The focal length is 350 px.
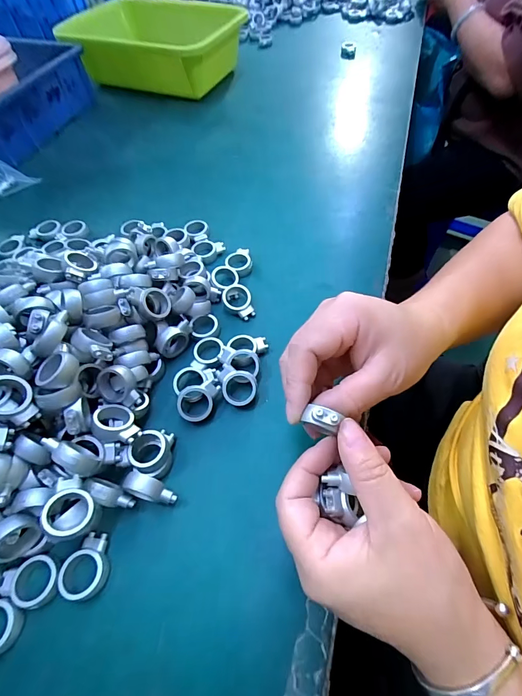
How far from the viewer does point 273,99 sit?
1.770 feet

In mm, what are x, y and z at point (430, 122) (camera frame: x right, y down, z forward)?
(378, -502, 745)

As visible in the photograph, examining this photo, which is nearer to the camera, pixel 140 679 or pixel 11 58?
pixel 140 679

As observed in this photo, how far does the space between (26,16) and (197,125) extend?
547 mm

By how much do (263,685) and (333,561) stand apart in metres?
0.090

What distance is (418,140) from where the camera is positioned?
77.6 centimetres

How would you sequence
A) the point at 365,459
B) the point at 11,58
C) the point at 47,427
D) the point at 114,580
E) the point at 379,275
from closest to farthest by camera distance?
the point at 365,459 → the point at 114,580 → the point at 47,427 → the point at 379,275 → the point at 11,58

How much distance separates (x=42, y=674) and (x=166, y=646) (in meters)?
0.067

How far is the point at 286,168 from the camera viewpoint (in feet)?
1.476

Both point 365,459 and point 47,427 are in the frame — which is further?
point 47,427

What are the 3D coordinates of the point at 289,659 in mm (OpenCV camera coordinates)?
(16, 168, 195)

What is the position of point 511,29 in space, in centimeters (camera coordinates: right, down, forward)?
(41.1, -52.3, 53.6)

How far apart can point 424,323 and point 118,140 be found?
525 mm

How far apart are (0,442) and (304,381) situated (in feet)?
0.591

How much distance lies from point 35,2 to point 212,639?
1.056 metres

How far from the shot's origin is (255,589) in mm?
213

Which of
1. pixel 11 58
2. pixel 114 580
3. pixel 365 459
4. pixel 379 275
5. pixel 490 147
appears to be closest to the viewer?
pixel 365 459

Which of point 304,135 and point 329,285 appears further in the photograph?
point 304,135

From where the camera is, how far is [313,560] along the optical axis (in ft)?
0.545

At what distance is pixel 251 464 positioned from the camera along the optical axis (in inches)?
9.93

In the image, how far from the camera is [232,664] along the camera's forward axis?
197 millimetres

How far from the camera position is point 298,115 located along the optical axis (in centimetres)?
50.2

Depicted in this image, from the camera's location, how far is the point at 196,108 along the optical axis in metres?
0.551
